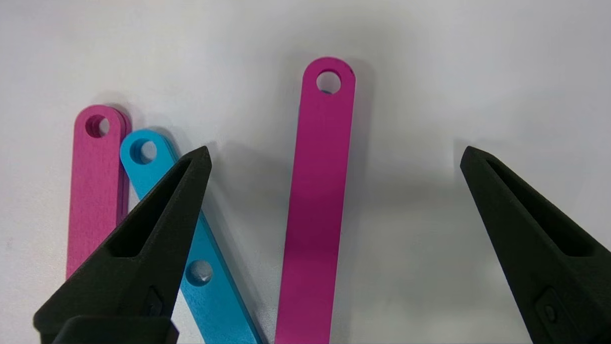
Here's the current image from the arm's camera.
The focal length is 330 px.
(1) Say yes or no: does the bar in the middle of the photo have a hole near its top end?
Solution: Yes, the middle bar has a hole near its top end.
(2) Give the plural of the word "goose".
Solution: Geese
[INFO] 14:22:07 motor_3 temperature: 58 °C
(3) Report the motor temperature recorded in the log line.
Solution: The logged motor temperature is 58 °C.
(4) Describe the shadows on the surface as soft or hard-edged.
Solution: Soft shadows
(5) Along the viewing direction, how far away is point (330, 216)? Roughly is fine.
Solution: 12 centimetres.
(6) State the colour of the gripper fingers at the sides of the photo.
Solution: The gripper fingers are black.
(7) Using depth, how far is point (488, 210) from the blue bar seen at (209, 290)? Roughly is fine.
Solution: 10 centimetres.
